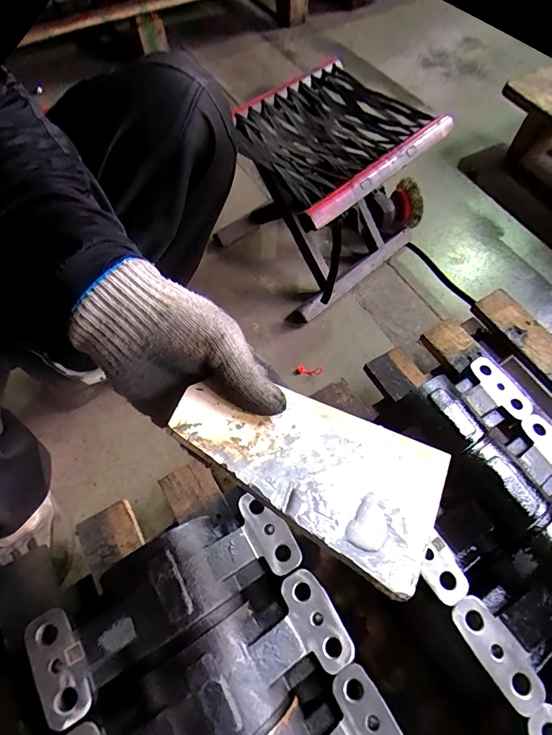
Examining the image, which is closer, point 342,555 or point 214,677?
point 342,555

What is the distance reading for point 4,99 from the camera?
0.293 metres

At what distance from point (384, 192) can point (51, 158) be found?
2.418 feet

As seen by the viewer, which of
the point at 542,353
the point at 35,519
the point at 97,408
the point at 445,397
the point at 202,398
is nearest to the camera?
the point at 202,398

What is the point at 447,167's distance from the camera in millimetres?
1031

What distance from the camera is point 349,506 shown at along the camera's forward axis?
0.799ft

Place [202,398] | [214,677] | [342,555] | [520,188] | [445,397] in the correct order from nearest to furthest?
[342,555]
[202,398]
[214,677]
[445,397]
[520,188]

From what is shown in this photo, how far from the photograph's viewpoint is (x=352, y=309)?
2.503 feet

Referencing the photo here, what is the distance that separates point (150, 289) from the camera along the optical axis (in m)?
0.250

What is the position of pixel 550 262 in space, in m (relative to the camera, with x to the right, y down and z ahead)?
(0.578, -0.221, 0.812)

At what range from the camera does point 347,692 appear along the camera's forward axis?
32.4 centimetres

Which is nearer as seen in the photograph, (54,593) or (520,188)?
(54,593)

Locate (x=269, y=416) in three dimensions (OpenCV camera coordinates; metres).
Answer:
(-0.005, 0.034, 0.264)

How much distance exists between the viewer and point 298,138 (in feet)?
2.056

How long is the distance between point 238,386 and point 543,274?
0.815 meters

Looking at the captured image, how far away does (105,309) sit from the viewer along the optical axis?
24.7 cm

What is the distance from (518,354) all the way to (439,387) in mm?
265

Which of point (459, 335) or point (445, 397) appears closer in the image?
point (445, 397)

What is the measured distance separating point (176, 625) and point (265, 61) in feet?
4.823

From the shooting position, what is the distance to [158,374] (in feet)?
0.860

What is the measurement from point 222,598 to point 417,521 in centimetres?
19.3

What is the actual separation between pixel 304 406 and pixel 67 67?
1.419m

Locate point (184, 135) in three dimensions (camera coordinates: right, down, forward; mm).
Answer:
(-75, -189, 320)
